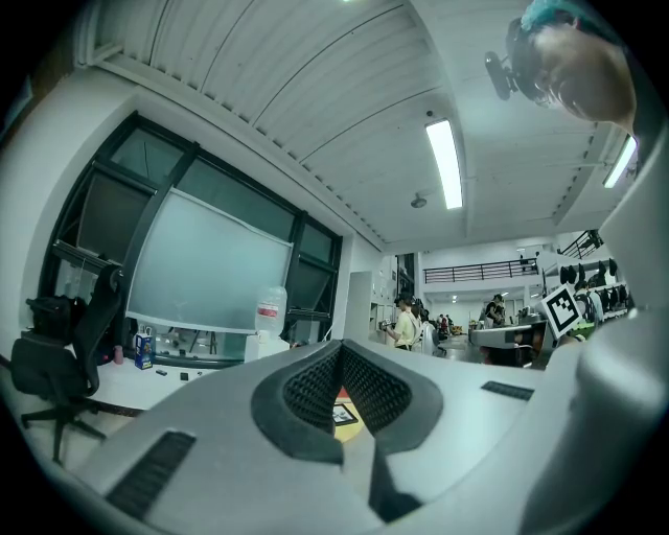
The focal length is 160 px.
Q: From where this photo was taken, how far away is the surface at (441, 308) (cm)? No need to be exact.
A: 555 centimetres
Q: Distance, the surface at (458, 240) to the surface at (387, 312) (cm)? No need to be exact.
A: 208 centimetres
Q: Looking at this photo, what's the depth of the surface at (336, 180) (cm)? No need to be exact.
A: 206 centimetres
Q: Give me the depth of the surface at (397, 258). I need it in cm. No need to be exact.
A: 481 centimetres
